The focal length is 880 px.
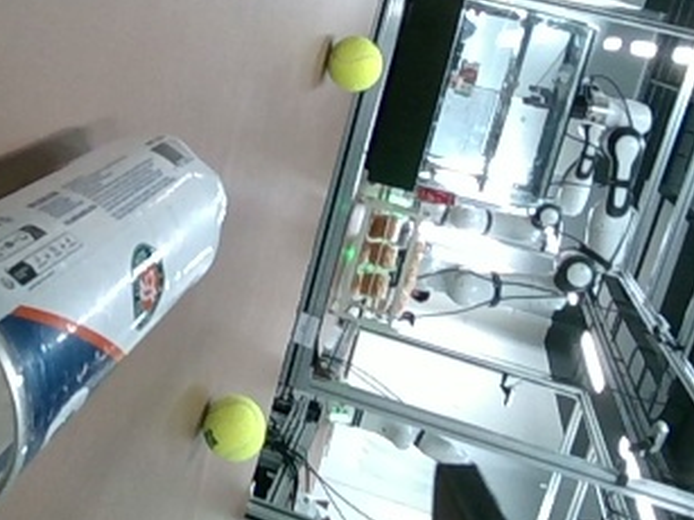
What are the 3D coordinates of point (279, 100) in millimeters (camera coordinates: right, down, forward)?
(-66, -154, 836)

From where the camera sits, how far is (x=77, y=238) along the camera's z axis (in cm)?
27.9

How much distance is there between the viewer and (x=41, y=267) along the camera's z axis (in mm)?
257

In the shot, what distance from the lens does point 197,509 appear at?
1.070 meters

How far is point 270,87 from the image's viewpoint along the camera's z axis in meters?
0.766

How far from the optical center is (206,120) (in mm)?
590

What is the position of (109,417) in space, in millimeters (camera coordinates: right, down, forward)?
(-154, 102, 564)

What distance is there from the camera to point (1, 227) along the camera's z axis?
0.261 metres

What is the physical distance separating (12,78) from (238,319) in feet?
2.182

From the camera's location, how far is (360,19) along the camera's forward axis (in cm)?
127.2

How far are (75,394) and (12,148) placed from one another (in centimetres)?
11.3

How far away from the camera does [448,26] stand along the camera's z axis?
6.427ft

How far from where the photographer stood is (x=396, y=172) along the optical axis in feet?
6.947

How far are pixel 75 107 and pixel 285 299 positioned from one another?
3.167 feet

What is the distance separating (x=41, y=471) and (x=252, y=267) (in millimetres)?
512

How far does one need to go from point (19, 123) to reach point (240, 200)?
1.517 feet

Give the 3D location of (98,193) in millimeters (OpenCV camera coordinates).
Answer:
(-89, -24, 306)

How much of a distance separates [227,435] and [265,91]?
1.214 feet
